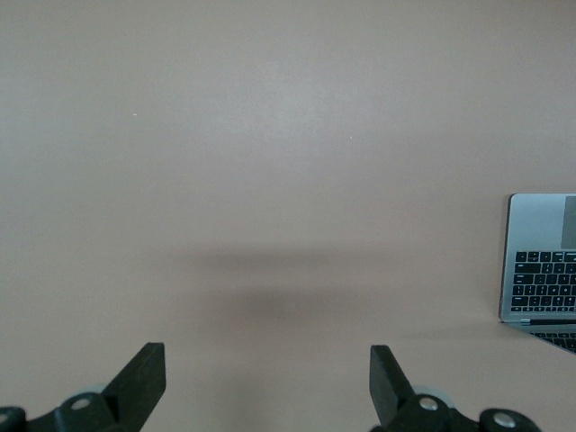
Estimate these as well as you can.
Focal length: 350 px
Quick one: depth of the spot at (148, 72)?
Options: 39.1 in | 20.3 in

20.3 in

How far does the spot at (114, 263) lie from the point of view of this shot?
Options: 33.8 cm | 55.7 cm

55.7 cm

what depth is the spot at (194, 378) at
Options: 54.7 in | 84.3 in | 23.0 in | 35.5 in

23.0 in

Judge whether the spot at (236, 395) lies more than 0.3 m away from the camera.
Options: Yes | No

Yes

